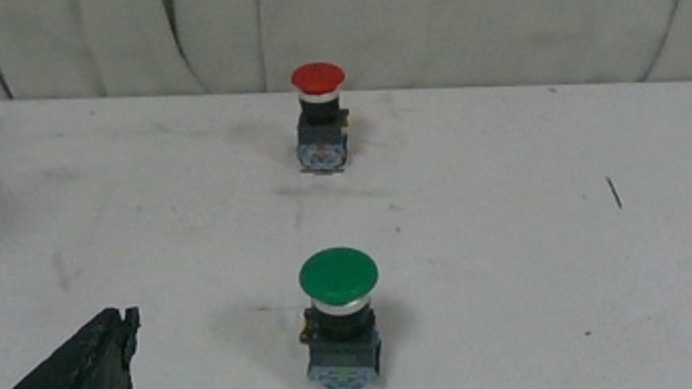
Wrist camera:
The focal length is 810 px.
the green button at column 335, row 275 how wide
Tell me briefly. -> About 3.7 cm across.
How far away does the green button at column 335, row 275 sit from the point where this was shot? Tell me briefly. -> Looks like 38.4 cm.
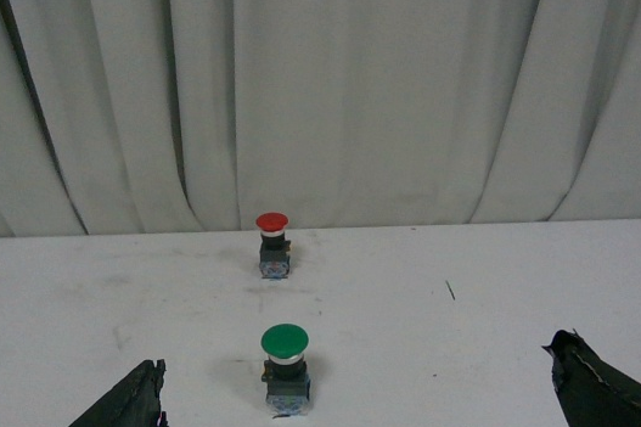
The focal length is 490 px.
How far away does the red-capped button at column 269, row 223 sit from the point where this was shot? Tell me briefly. -> Looks like 56.5 cm.
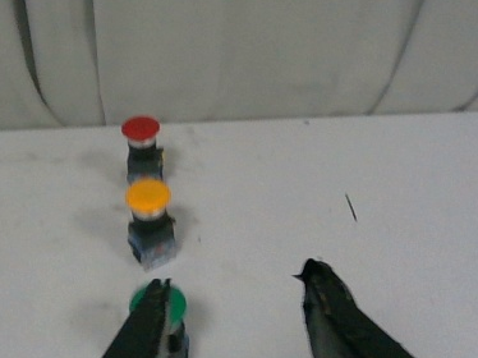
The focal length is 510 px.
How far away does the red-capped button at column 141, row 128 sit from the point where this was shot? Tell me briefly. -> Looks like 50.0 cm.
